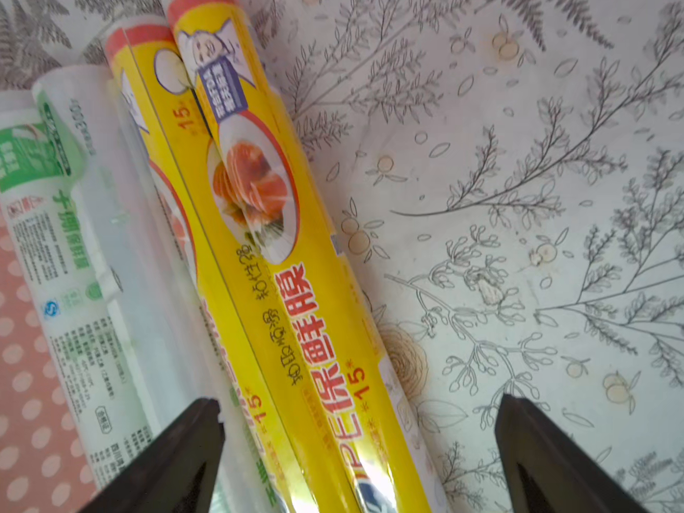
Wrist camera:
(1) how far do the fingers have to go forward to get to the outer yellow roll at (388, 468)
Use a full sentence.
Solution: The forward offset of the outer yellow roll at (388, 468) from the gripper's fingertips along the gripper's pointing direction is 1.3 in.
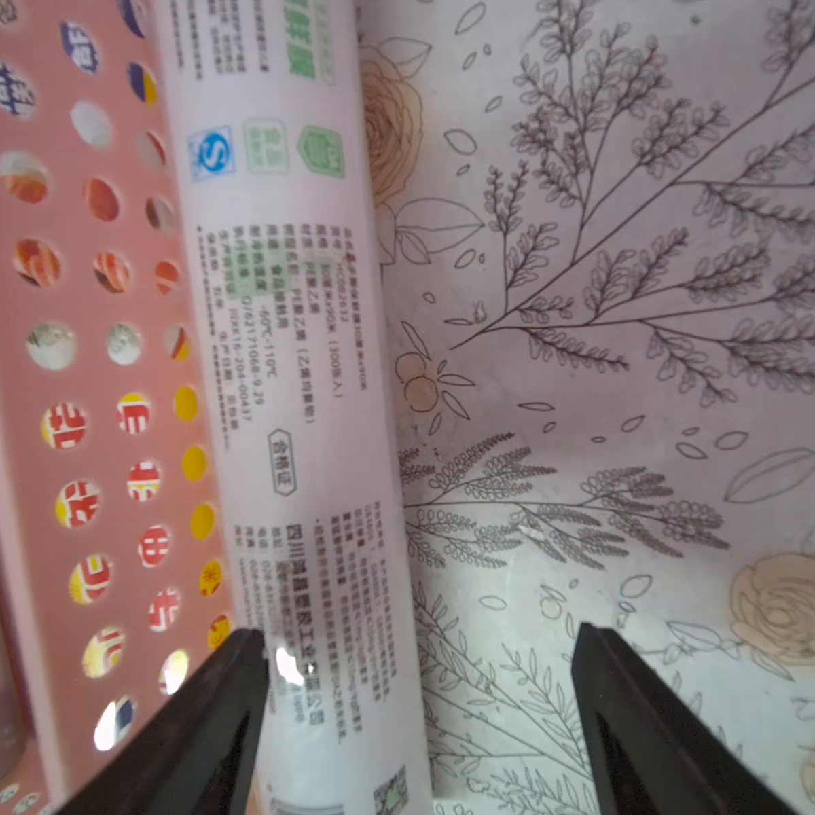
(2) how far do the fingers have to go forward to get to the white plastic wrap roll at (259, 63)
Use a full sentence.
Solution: The forward offset of the white plastic wrap roll at (259, 63) from the gripper's fingertips along the gripper's pointing direction is 2.0 in.
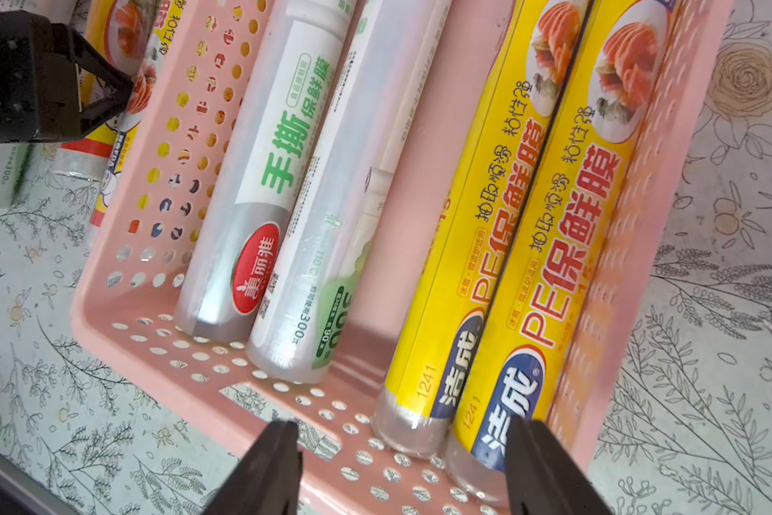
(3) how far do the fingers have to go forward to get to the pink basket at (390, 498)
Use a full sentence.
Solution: The forward offset of the pink basket at (390, 498) from the gripper's fingertips along the gripper's pointing direction is 2.2 in.
